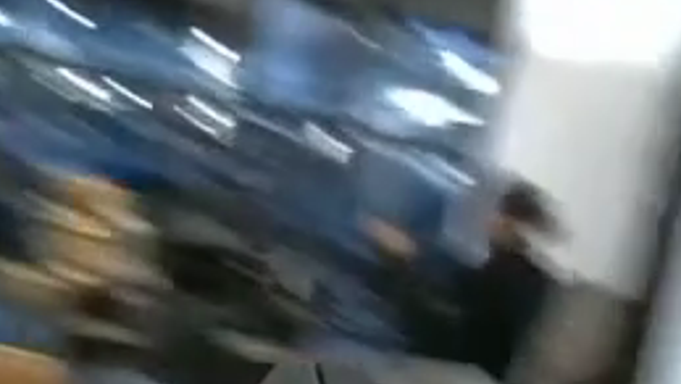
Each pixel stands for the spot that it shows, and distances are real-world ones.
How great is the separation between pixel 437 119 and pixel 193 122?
977mm

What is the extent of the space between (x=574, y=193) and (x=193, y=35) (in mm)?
1628

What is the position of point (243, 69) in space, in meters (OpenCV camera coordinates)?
(-0.403, -0.490, 3.470)

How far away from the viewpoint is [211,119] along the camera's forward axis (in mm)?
3421

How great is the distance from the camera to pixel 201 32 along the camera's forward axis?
3475mm

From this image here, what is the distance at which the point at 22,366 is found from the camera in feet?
0.962

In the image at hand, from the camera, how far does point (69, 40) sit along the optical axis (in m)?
3.390

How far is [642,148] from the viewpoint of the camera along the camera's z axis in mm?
3429

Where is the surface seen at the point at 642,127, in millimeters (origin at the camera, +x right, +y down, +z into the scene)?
(1145, -239, 3442)

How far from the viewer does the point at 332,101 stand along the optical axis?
3.489m

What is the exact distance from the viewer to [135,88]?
11.200 feet

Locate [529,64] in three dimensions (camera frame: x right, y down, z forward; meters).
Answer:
(0.733, -0.496, 3.517)

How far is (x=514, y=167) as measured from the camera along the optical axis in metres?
3.448

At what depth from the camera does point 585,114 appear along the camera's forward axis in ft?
11.381
